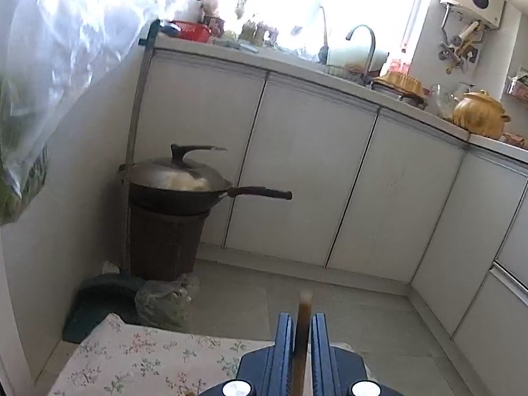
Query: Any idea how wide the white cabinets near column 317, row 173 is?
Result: 0.387 m.
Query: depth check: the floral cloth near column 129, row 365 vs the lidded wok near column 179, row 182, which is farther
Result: The lidded wok.
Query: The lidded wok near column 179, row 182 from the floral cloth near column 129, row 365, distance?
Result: 0.539 m.
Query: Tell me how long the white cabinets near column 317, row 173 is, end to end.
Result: 0.634 m.
